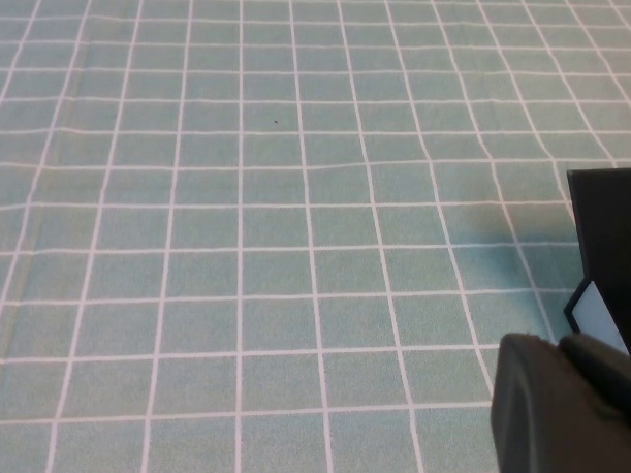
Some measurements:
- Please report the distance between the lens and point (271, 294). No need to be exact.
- approx. 38 cm
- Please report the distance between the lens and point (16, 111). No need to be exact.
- approx. 48 cm
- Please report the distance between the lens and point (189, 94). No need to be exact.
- approx. 50 cm
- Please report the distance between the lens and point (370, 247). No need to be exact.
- approx. 41 cm
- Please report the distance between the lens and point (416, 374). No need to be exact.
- approx. 35 cm
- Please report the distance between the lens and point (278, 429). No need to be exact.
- approx. 33 cm
